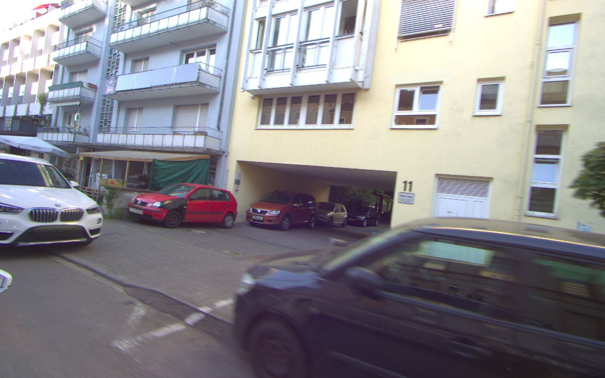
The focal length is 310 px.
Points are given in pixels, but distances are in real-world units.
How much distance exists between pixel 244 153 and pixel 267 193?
2.96m

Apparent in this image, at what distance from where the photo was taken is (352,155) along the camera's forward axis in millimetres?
10805

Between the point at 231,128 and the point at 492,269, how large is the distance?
12.7 metres

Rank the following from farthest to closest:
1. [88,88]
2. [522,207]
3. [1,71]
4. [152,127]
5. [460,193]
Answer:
[1,71]
[88,88]
[152,127]
[460,193]
[522,207]

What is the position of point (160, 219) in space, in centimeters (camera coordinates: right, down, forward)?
(-434, 65, 939)

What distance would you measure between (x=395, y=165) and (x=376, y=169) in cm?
62

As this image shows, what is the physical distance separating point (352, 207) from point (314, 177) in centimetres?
963

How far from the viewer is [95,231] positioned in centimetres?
594

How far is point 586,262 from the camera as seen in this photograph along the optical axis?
64.5 inches

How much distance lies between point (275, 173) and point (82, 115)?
14839 millimetres

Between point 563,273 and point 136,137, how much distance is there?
57.6 ft

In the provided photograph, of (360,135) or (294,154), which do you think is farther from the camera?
(294,154)

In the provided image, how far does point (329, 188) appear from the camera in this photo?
21.5 meters

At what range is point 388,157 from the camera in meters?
10.2

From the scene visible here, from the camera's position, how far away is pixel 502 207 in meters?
8.49

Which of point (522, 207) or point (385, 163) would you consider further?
point (385, 163)

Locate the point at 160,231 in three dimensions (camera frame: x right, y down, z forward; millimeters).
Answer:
(-4028, 938, 8742)

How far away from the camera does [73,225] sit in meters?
5.43

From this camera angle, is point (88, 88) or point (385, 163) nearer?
point (385, 163)

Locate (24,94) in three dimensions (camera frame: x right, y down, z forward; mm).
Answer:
(-36083, -12853, 40184)

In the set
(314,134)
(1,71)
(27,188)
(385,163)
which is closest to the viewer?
(27,188)

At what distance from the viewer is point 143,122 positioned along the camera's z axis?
17.3 m

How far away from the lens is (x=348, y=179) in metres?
15.3
